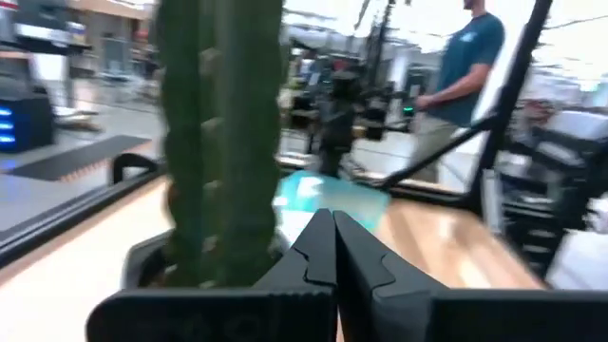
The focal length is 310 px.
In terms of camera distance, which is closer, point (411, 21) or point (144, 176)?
point (144, 176)

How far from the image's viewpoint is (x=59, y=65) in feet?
11.717

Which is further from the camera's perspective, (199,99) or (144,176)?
(144,176)

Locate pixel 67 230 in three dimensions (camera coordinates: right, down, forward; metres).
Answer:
(-0.366, 0.087, 0.467)

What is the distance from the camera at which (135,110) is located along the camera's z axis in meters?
4.323

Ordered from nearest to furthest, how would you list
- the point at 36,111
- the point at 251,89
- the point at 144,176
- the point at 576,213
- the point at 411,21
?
the point at 251,89 → the point at 144,176 → the point at 576,213 → the point at 36,111 → the point at 411,21

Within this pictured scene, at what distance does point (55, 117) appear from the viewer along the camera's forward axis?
310.2 centimetres

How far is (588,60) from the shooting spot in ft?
9.662

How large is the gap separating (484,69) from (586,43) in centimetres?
230.3

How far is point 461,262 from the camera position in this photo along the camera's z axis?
1.749 feet

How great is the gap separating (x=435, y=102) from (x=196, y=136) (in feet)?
5.851

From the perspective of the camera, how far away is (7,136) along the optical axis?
274.4cm

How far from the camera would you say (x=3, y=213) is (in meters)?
1.911

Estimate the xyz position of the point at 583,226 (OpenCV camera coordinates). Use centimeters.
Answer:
(66.2, 12.6, 72.7)

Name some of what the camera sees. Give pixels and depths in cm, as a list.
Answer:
- person (466, 66): 166.3 cm

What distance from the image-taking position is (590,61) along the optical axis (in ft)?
9.643

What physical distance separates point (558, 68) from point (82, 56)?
564.5cm

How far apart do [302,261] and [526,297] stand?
4.3cm
